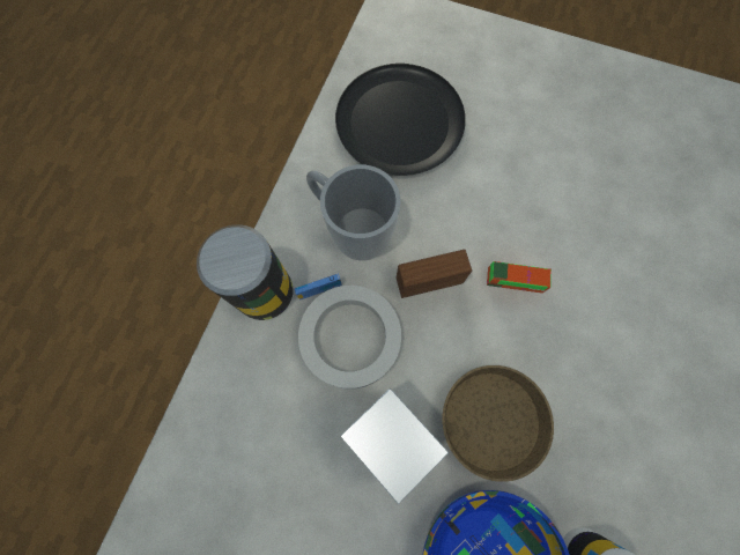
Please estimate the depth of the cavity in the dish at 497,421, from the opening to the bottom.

approx. 2 cm

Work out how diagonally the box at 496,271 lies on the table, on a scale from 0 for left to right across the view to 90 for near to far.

approx. 8 deg

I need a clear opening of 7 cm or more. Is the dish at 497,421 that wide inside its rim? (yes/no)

yes

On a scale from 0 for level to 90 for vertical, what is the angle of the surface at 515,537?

approx. 0 deg

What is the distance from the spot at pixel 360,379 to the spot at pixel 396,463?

approx. 13 cm

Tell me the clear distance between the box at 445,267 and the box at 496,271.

approx. 3 cm

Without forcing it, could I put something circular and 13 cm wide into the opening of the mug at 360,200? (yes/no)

no

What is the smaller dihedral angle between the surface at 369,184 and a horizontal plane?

approx. 87 deg

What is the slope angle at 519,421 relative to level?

approx. 0 deg

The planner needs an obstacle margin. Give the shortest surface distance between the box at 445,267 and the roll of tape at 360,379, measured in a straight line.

approx. 2 cm

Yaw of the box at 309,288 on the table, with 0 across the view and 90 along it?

approx. 20 deg

